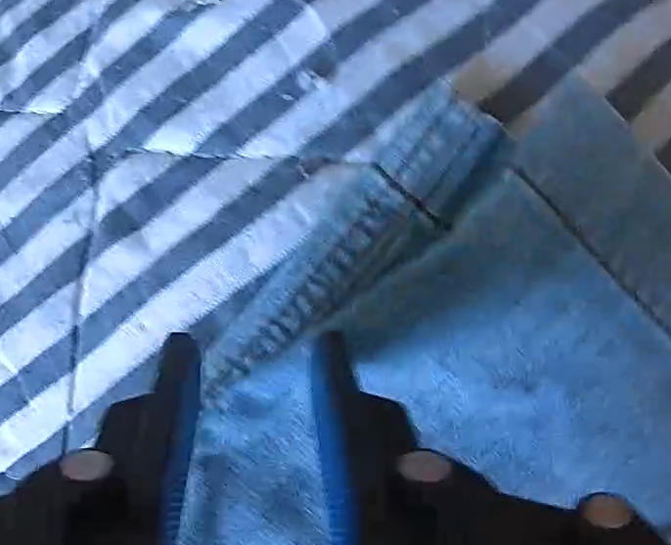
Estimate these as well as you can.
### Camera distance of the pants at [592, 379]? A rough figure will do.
Around 13 cm.

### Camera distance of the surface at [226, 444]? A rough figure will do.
Around 14 cm.

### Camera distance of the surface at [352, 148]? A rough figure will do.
Around 15 cm.

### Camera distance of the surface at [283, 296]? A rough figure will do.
Around 14 cm.

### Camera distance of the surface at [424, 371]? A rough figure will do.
Around 13 cm.

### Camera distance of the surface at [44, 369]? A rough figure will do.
Around 15 cm.

